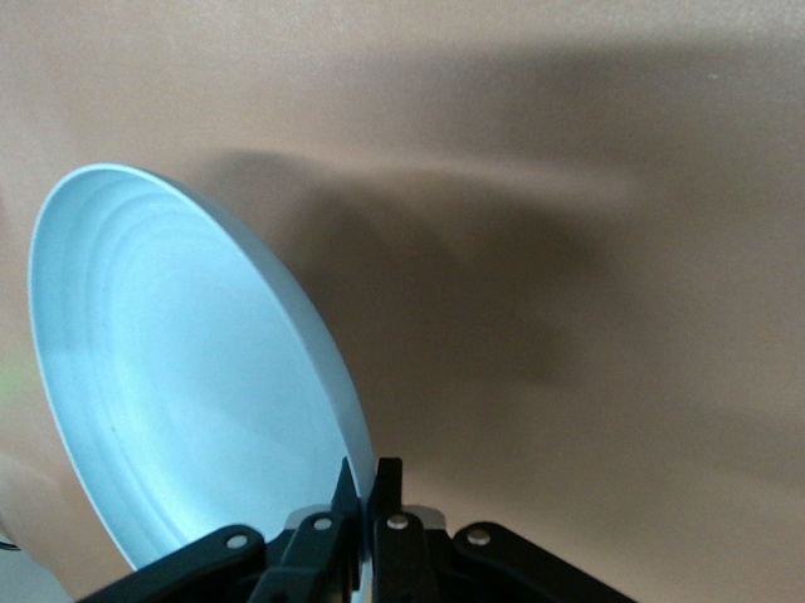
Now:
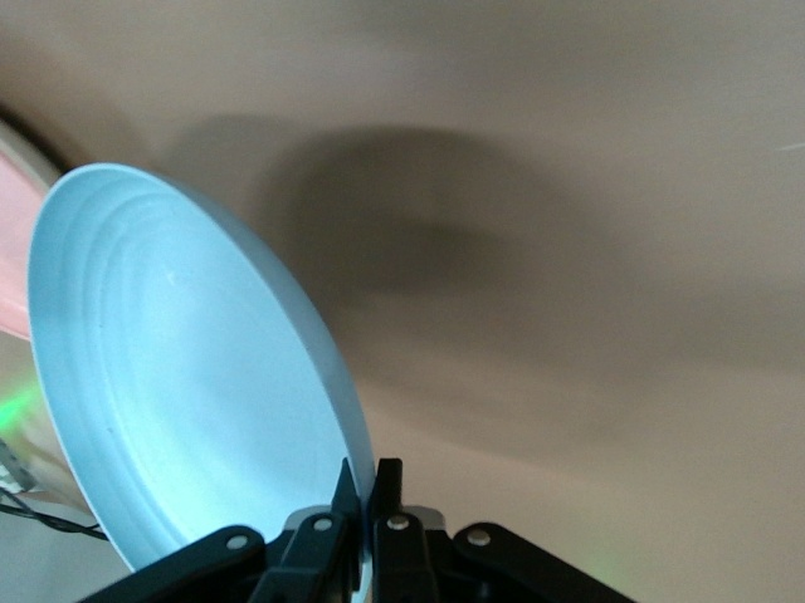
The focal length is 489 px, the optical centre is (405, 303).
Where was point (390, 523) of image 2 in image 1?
on the gripper
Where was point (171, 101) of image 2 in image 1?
out of view
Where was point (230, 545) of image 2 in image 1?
on the gripper
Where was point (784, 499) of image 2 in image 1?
hidden
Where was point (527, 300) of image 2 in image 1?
hidden
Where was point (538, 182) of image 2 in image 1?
hidden
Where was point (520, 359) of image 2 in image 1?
hidden
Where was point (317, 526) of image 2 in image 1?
on the gripper
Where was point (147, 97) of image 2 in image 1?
out of view
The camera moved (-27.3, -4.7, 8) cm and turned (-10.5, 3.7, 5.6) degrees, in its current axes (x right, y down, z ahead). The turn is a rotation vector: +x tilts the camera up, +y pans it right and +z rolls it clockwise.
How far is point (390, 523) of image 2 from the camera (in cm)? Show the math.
Match in image 1: it moves with the camera, so can't triangulate
Estimated depth ≈ 11.6 cm
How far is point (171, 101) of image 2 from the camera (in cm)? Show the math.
Match in image 1: out of view, so can't triangulate
Estimated depth ≈ 25.1 cm
